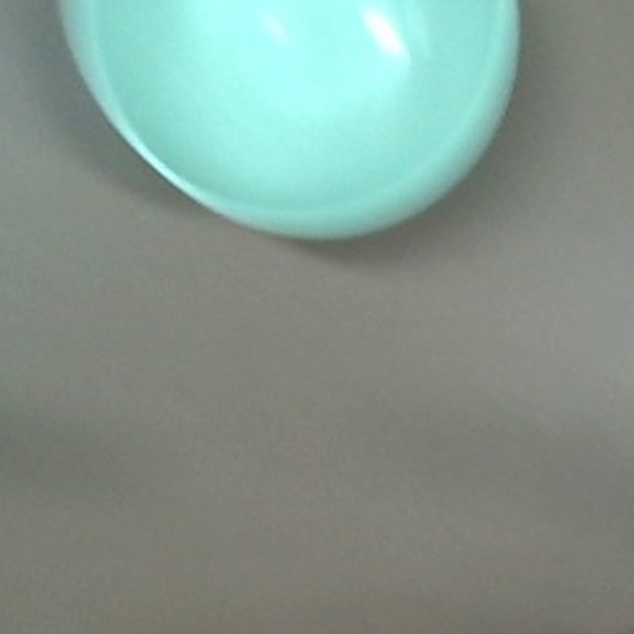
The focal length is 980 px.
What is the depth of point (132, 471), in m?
0.372
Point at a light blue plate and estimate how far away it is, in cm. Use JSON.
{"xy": [290, 21], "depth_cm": 34.0}
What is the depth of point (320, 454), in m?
0.382
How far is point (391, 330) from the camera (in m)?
0.378
